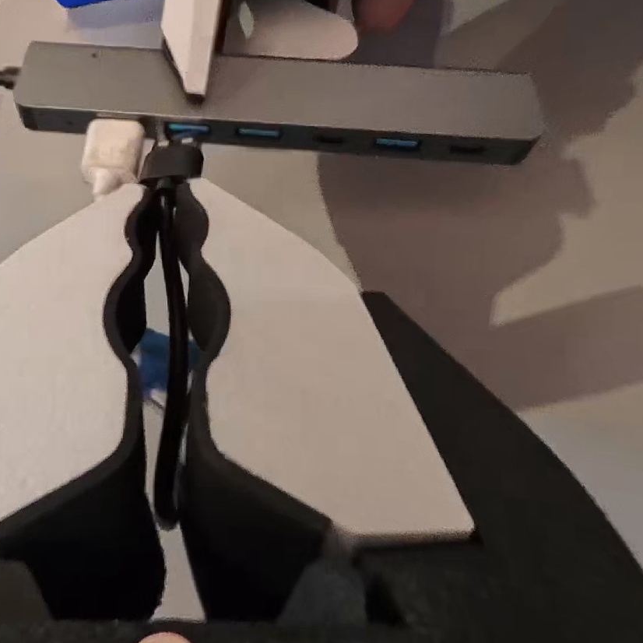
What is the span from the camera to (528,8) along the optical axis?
0.30m

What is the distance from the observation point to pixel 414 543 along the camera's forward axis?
70mm

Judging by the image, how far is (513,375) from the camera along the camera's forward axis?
0.24m

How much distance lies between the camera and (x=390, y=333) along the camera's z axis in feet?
0.30

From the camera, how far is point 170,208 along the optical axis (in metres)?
0.13
